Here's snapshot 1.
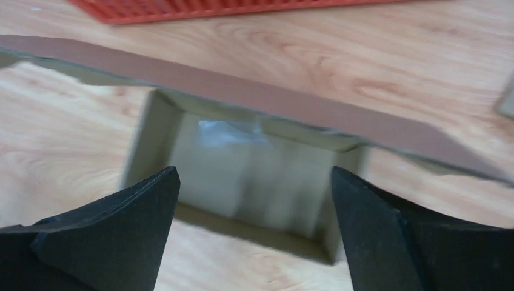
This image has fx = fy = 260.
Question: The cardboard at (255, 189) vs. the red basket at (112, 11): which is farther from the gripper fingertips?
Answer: the red basket

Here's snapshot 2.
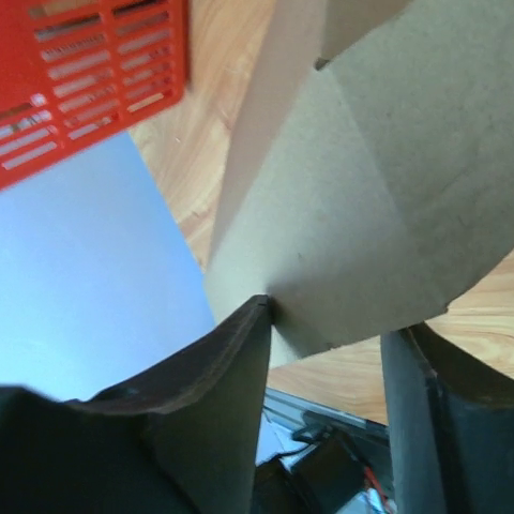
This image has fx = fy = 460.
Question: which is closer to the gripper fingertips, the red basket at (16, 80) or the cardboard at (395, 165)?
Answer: the cardboard

